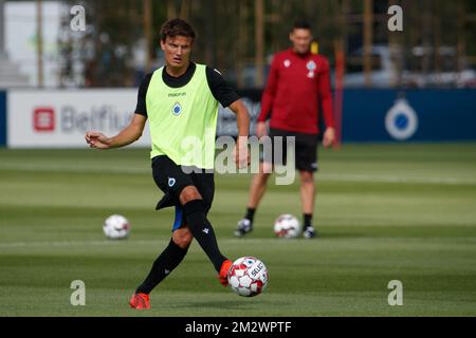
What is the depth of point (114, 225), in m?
17.000
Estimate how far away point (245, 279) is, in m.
10.844
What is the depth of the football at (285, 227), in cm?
1718.8
